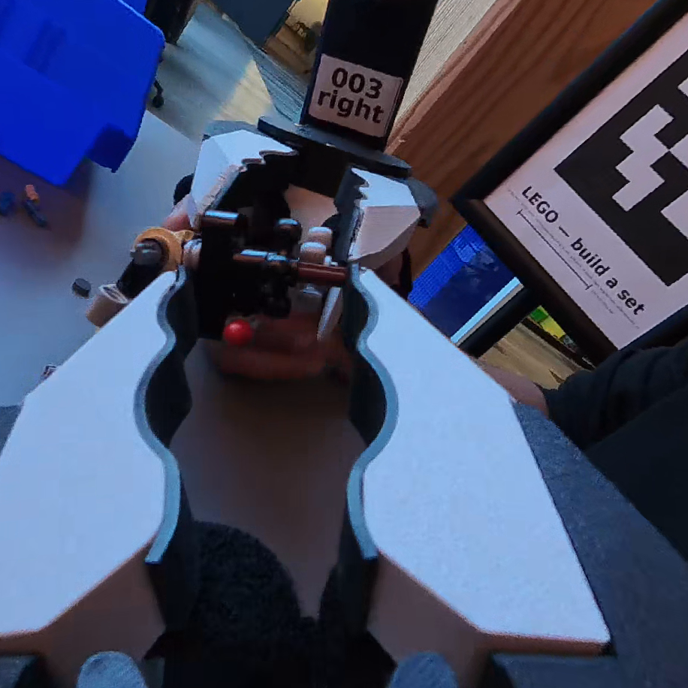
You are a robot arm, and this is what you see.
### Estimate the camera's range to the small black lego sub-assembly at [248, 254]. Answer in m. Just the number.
0.139

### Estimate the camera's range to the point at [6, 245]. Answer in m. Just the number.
0.249

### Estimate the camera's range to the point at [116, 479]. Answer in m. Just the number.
0.078

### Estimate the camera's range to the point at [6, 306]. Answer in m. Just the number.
0.223

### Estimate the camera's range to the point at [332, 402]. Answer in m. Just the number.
0.366

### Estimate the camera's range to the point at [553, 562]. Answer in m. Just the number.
0.074

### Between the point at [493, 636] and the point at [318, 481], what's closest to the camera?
point at [493, 636]

